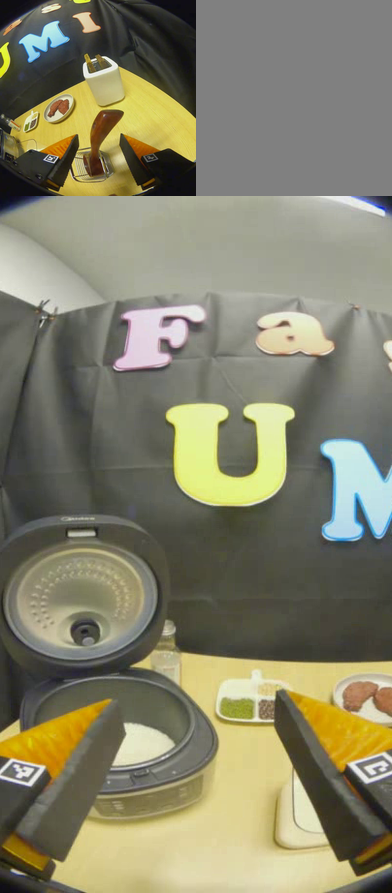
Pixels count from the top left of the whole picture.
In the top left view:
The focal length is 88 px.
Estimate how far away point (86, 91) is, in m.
0.514
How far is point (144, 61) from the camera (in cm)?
65.2
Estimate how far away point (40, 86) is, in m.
0.591
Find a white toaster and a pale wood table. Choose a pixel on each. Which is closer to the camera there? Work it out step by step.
White toaster: at (104, 83), depth ≈ 28.8 cm
Pale wood table: at (155, 114), depth ≈ 26.1 cm
Compare the depths: 26.1 < 28.8
Closer: pale wood table
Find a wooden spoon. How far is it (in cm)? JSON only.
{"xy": [100, 136], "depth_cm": 9.7}
